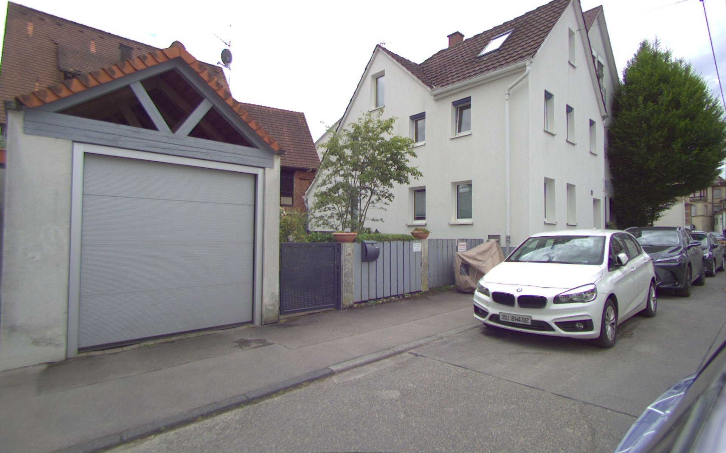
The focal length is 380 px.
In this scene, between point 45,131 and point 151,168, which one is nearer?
point 45,131

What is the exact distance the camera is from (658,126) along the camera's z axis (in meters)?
17.2

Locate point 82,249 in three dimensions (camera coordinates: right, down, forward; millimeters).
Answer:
(-3395, 328, 4622)

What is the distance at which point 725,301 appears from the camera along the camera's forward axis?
25.7 ft

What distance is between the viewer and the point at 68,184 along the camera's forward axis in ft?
14.8

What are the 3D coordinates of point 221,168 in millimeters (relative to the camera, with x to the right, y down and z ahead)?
(-2113, -804, 5796)

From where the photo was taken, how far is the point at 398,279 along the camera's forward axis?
830cm

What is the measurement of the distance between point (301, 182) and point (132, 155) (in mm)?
25295

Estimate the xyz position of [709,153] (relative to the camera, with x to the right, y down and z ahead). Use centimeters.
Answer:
(1607, -303, 1717)

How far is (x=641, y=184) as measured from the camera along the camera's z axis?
18.9 metres

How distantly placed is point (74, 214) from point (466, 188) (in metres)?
9.90

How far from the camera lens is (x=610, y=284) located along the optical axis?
4.93 m

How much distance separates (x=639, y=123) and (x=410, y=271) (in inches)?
643

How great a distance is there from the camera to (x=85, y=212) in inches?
178

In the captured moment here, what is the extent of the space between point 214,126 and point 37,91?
2.66 m

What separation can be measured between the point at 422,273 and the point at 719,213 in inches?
3474

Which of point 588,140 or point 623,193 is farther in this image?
point 623,193

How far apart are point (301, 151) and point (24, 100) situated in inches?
1082

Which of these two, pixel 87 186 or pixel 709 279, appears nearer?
pixel 87 186

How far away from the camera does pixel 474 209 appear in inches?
436

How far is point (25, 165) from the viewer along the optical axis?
4.24 meters

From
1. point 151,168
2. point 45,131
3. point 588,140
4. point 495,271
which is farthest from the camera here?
point 588,140

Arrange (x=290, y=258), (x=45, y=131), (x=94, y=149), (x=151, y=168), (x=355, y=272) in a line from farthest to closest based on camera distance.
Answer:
(x=355, y=272), (x=290, y=258), (x=151, y=168), (x=94, y=149), (x=45, y=131)
